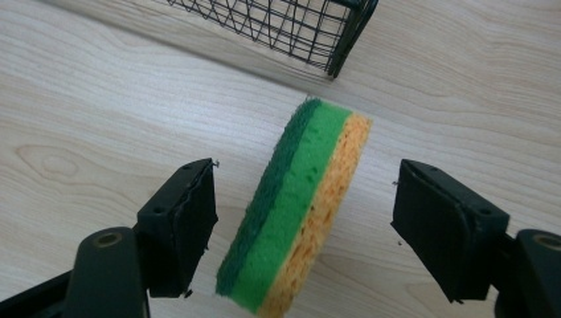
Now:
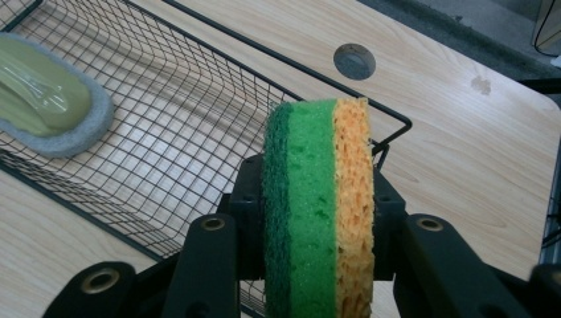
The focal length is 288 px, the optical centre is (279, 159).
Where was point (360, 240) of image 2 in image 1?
moved
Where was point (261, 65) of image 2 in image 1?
out of view
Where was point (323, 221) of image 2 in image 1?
moved
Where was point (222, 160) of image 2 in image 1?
out of view
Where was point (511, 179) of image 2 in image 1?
out of view
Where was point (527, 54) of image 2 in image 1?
out of view
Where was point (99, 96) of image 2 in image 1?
out of view
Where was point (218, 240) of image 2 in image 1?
on the gripper
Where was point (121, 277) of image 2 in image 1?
on the gripper
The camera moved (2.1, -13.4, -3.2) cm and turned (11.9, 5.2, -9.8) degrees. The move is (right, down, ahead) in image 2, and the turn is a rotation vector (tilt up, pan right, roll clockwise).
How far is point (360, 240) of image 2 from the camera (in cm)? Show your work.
In image 1: it moved, so can't triangulate
Depth ≈ 6.9 cm
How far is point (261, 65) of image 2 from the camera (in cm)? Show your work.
In image 1: out of view, so can't triangulate
Depth ≈ 30.9 cm
